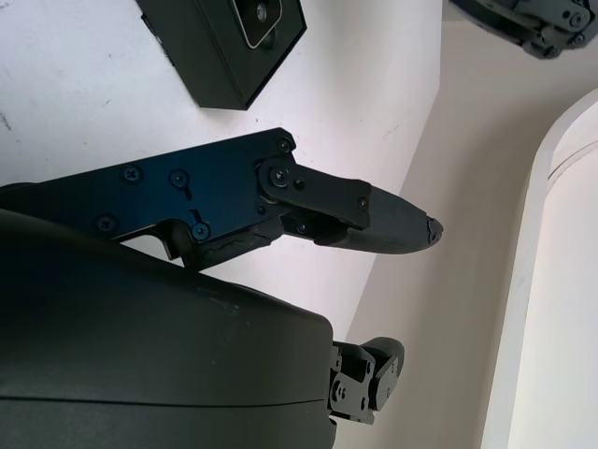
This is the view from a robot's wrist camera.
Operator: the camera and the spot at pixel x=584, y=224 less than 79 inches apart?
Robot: Yes.
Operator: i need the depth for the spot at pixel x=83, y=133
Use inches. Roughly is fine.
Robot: I'd say 7 inches.
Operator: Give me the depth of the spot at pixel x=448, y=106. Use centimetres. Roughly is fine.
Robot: 103 centimetres or so.
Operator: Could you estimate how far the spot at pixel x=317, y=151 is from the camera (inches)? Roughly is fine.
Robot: It's about 15 inches away.
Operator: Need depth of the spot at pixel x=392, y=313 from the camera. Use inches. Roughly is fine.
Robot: 32 inches, roughly.
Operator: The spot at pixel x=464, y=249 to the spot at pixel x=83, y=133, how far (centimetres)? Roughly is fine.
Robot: They're about 83 centimetres apart.
